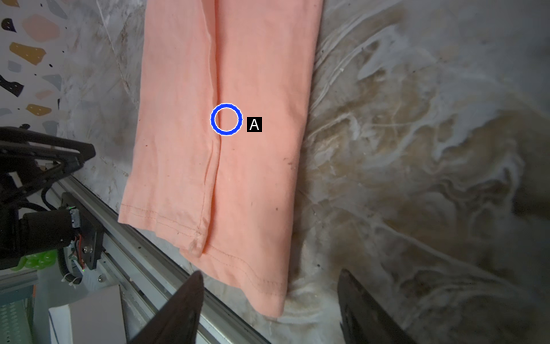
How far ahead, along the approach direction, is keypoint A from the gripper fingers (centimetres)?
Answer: 10.0
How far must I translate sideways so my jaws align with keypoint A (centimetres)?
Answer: left: 3.5
